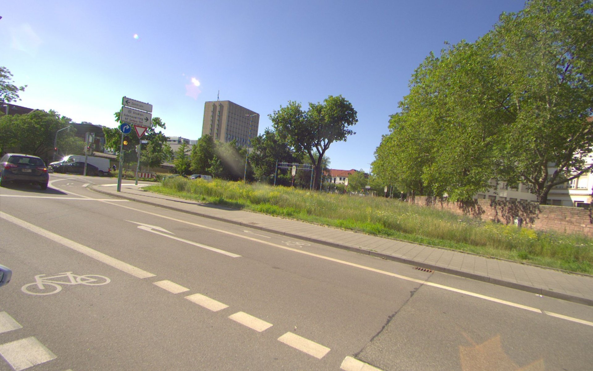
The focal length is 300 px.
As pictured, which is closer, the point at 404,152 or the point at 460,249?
the point at 460,249

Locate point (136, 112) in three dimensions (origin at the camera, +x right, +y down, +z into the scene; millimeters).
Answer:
(-9355, -4523, 17638)

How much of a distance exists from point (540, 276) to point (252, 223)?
8928 millimetres

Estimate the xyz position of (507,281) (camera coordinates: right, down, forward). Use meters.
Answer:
(5.03, 2.01, 7.30)

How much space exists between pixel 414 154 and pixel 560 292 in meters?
32.8

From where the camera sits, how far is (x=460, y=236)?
39.5 ft

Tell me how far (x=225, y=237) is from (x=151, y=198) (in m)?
9.81

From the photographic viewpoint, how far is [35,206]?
9675 mm

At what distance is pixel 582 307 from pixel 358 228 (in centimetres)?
704

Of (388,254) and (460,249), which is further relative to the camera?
(460,249)

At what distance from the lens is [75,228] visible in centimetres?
727

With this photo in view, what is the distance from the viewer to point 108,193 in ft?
54.7

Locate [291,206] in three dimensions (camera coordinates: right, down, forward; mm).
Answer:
(-319, 620, 15764)

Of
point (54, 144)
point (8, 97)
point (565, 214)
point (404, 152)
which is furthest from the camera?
point (8, 97)

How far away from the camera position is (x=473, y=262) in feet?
29.9

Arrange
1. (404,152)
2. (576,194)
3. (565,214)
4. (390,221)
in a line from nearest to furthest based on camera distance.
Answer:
(390,221)
(565,214)
(404,152)
(576,194)

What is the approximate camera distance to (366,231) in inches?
476

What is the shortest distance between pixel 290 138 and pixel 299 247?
22.4 meters

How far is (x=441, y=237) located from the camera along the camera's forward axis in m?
12.3

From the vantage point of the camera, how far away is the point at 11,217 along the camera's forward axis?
747 cm

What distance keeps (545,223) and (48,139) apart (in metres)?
58.3

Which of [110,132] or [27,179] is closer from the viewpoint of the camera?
[27,179]

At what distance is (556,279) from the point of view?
795 cm
